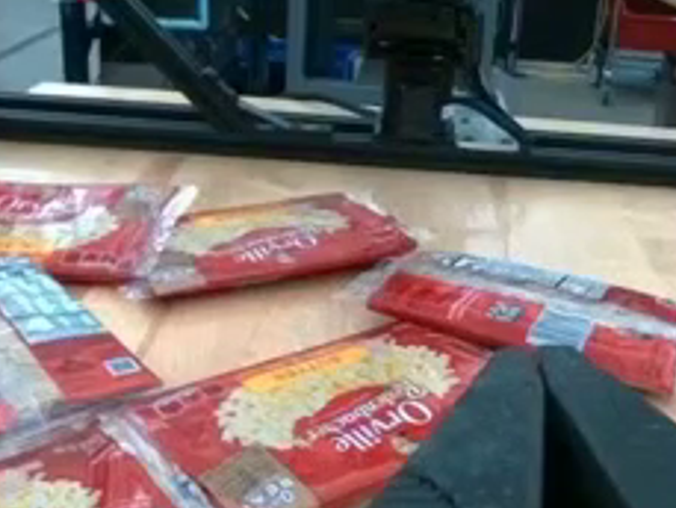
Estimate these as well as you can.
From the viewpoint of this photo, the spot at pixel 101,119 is 768 mm away.
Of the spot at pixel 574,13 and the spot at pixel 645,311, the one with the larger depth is the spot at pixel 574,13.
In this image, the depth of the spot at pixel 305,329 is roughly 503 mm.
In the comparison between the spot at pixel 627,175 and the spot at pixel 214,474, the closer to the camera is the spot at pixel 214,474.
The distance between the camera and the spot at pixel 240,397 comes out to 423 mm.
